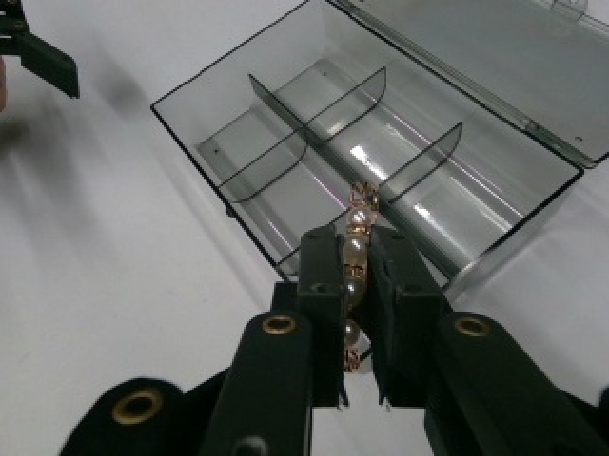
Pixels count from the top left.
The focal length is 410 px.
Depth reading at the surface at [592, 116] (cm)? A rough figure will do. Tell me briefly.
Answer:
Approximately 22 cm.
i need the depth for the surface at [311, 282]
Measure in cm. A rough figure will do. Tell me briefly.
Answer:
Roughly 8 cm from the viewpoint.
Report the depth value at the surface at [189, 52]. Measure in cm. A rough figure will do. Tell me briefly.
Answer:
32 cm from the camera.
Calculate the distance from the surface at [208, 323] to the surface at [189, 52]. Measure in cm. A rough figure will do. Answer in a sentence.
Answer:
That's roughly 22 cm.
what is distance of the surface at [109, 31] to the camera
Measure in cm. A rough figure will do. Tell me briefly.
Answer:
36 cm or so.
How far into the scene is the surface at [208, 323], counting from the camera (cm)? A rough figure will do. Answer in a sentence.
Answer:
It's 22 cm away.
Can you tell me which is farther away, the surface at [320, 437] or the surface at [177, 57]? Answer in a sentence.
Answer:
The farther one is the surface at [177, 57].
